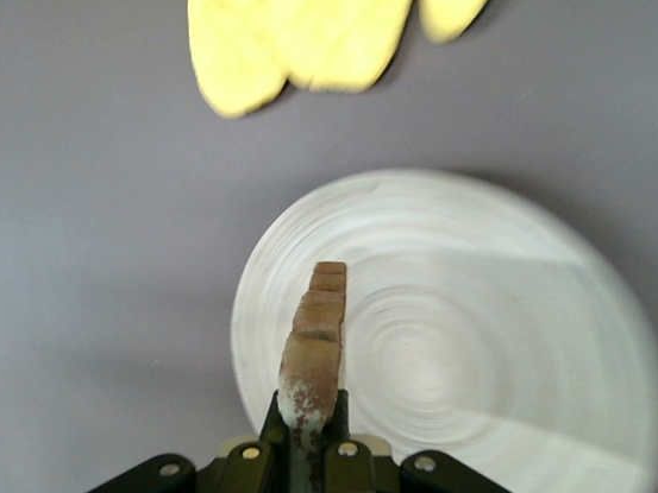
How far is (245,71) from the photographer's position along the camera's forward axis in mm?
358

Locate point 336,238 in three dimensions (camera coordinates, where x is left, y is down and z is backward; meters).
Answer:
(-0.005, -0.006, -0.337)

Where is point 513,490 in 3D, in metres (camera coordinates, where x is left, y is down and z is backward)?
(-0.130, 0.172, -0.318)

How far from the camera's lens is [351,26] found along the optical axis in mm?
308

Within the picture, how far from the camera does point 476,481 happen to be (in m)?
0.10

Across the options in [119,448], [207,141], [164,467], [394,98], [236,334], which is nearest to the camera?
[164,467]

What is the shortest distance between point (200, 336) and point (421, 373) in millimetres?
231

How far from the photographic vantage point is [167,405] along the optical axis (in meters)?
0.51

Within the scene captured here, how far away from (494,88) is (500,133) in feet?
0.10

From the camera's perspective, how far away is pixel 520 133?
293mm

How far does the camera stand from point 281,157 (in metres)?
0.38

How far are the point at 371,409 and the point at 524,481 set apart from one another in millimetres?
121

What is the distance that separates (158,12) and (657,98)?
0.39 metres

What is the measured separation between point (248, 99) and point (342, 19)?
9.8cm

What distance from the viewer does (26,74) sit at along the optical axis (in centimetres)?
51.0

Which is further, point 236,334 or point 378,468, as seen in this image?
point 236,334

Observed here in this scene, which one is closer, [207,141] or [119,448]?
[207,141]

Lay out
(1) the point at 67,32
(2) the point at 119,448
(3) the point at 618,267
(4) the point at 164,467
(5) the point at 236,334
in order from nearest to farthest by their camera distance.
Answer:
(4) the point at 164,467 < (3) the point at 618,267 < (5) the point at 236,334 < (1) the point at 67,32 < (2) the point at 119,448

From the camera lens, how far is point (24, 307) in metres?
0.61

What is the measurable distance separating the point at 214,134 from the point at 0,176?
351 mm

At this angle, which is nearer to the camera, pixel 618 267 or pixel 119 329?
pixel 618 267

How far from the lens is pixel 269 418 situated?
139mm

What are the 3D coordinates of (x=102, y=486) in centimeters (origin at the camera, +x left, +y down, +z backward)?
(5.1, 5.5, -10.5)
